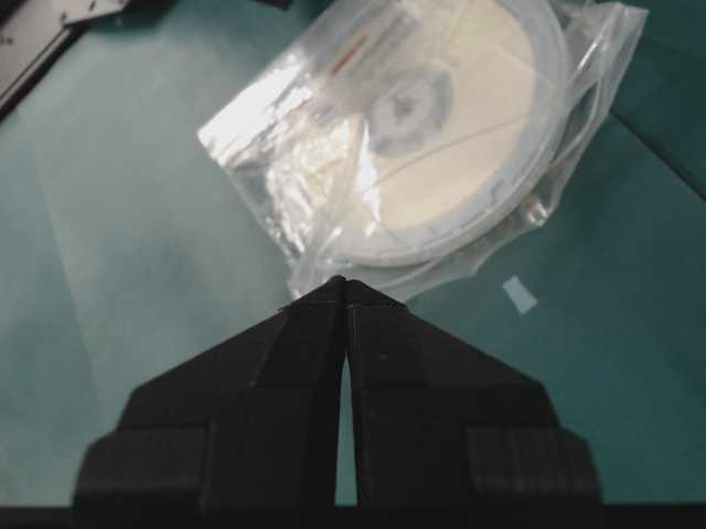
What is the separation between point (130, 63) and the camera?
55.7cm

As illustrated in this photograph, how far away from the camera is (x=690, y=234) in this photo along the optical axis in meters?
0.289

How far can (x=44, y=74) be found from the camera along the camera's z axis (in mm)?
630

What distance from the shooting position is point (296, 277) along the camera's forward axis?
1.285 ft

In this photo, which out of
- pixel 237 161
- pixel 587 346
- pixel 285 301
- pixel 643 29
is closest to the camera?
pixel 587 346

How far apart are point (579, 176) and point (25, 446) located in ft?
1.266

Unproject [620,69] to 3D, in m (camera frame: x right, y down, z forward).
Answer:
(0.124, -0.094, 0.326)

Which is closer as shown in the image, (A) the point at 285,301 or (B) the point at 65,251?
(A) the point at 285,301

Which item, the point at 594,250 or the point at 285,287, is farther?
the point at 285,287

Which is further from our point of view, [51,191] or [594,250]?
[51,191]

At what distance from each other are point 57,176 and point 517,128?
380 mm

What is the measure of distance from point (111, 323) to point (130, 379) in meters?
0.048

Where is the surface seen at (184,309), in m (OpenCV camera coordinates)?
(-0.099, 0.021, 0.435)

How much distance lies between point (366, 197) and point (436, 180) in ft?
0.130

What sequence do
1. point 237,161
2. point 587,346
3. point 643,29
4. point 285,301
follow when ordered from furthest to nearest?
point 237,161 > point 285,301 > point 643,29 > point 587,346

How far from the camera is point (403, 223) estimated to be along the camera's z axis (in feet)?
1.167

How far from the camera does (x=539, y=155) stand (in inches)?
12.95

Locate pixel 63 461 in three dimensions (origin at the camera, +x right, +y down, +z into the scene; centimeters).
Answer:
(-17.9, 11.7, 44.9)

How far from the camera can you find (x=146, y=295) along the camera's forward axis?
458 mm

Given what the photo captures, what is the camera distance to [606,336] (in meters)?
0.294

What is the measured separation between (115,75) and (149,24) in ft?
0.157

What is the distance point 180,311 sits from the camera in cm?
43.6
